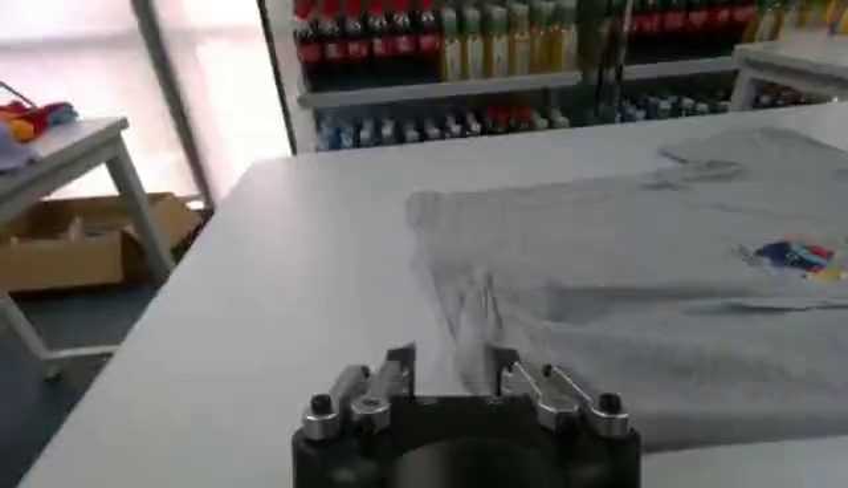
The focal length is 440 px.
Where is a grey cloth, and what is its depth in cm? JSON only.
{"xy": [596, 273], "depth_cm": 34.5}
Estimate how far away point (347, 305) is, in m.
0.35
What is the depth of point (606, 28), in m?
1.22
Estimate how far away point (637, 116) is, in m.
1.45
